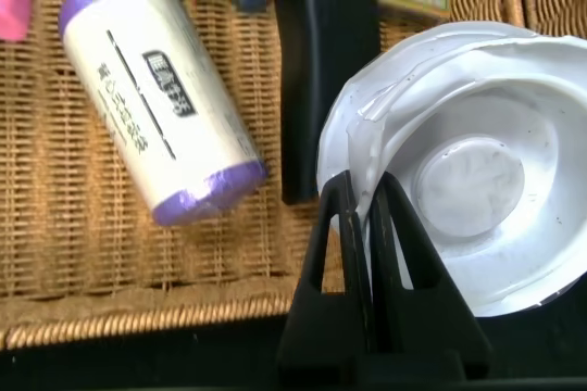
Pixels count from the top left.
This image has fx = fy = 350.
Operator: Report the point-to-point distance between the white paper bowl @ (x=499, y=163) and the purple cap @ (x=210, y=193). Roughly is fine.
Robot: The actual distance between the white paper bowl and the purple cap is close to 12 centimetres.
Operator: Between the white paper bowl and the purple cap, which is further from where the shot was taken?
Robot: Between the purple cap and the white paper bowl, the one lying at greater depth is the purple cap.
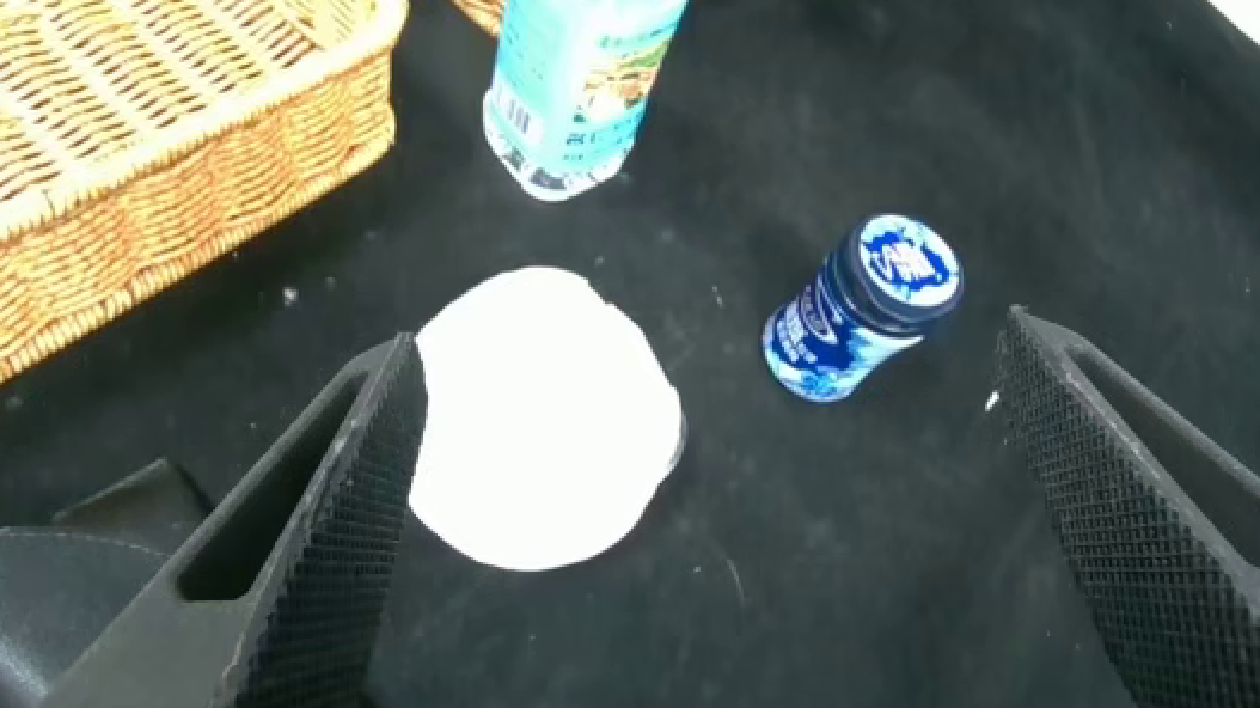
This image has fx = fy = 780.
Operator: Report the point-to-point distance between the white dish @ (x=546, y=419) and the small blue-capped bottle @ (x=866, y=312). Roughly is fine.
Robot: The actual distance between the white dish and the small blue-capped bottle is close to 12 centimetres.
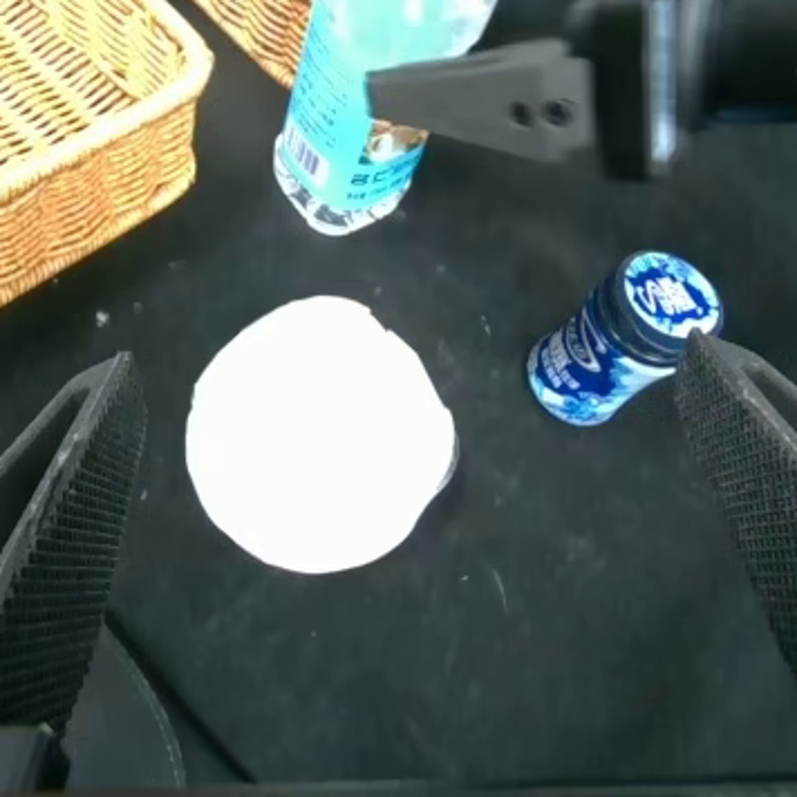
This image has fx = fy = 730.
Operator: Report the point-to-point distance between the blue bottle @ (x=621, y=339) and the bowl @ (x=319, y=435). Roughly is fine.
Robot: The actual distance between the blue bottle and the bowl is close to 13 centimetres.
